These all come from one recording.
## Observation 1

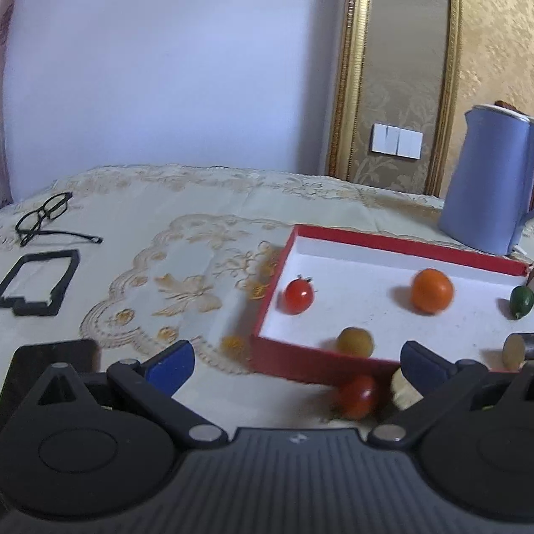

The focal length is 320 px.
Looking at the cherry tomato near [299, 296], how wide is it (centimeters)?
2.6 cm

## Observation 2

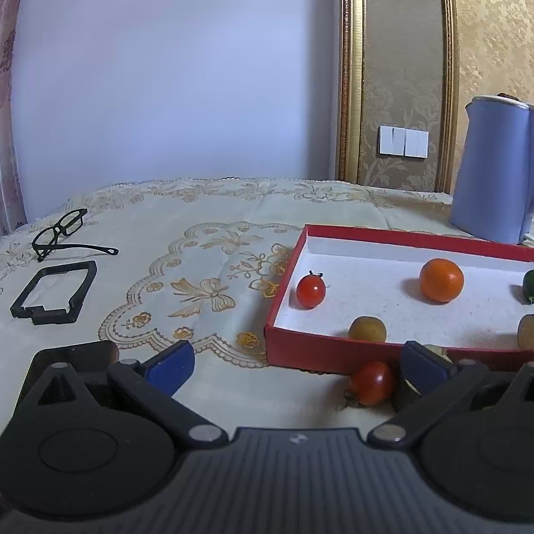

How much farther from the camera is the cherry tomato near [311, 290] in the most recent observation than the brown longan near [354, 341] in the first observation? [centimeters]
5.2 cm

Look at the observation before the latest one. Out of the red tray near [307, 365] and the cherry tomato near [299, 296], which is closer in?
The red tray

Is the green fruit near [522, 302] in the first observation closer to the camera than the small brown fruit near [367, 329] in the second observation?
No

